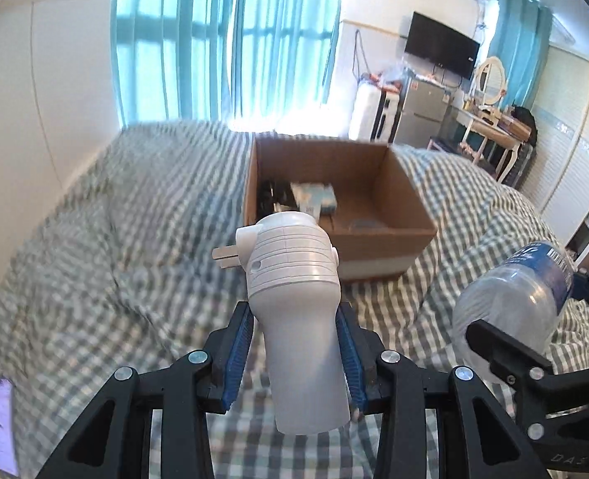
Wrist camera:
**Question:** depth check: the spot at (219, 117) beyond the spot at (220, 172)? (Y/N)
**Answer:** Y

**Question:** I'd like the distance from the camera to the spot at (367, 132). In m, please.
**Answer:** 1.84m

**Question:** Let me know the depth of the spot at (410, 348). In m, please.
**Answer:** 0.27m

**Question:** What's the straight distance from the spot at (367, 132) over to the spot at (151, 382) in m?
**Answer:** 2.09m

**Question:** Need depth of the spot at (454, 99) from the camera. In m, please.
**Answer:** 1.76m

